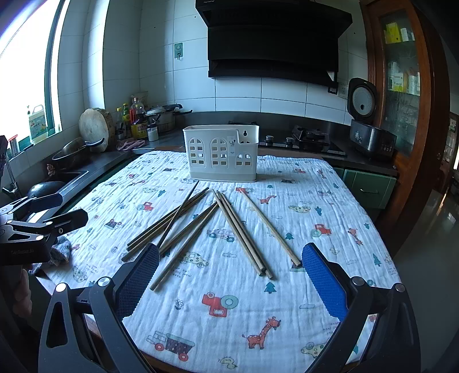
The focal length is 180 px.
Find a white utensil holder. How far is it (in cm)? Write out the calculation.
Location: (220, 152)
Endpoints: (186, 151), (257, 153)
Size in the image = sqrt((257 - 186)^2 + (153 - 151)^2) = 71 px
Physical size: about 18.7 cm
Distance = focal length * physical size / size in the image = 180 * 18.7 / 71 = 47.4 cm
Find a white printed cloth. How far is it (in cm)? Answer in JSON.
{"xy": [203, 320], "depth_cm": 17.5}
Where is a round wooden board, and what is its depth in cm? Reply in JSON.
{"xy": [96, 123], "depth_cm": 75.9}
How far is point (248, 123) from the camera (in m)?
1.193
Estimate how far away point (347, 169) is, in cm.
72.7
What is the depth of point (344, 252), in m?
0.252
